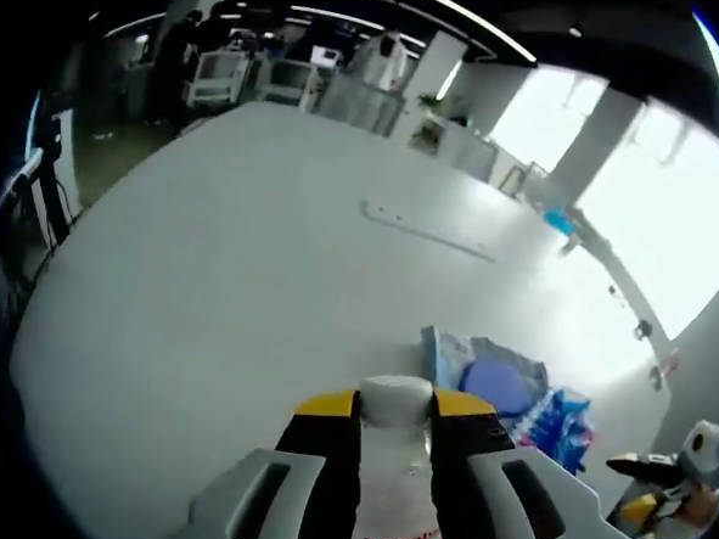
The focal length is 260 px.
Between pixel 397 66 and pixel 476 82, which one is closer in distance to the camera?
pixel 397 66

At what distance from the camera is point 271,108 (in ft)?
2.433

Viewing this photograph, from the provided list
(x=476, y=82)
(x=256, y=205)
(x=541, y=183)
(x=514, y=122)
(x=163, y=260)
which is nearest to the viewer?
(x=163, y=260)

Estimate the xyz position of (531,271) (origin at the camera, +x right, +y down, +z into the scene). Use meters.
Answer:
(0.412, 0.002, 0.527)

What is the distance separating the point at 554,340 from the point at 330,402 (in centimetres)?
46.9

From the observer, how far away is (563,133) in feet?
7.104

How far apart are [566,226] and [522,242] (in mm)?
1182

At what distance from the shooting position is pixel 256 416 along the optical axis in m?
0.166

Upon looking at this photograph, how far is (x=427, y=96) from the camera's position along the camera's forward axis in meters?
2.826

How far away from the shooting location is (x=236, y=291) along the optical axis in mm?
239

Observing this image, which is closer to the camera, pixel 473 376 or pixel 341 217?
pixel 473 376

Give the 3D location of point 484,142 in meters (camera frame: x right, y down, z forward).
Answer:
(0.771, -0.817, 1.361)

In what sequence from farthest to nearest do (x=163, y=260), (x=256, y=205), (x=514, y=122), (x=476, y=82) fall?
(x=476, y=82), (x=514, y=122), (x=256, y=205), (x=163, y=260)

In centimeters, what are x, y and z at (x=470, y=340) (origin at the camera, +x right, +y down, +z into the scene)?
(13.1, 8.4, 28.0)

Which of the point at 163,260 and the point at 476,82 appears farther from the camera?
the point at 476,82

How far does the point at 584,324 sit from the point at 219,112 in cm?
305.8

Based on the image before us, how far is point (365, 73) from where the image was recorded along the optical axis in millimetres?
1871

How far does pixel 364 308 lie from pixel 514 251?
1.598 feet

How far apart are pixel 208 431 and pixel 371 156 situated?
2.244ft

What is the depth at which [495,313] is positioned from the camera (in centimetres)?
36.0

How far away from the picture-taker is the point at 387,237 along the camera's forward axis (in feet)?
1.293

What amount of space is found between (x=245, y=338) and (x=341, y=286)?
0.409 ft

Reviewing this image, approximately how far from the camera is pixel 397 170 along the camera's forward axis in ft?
2.091
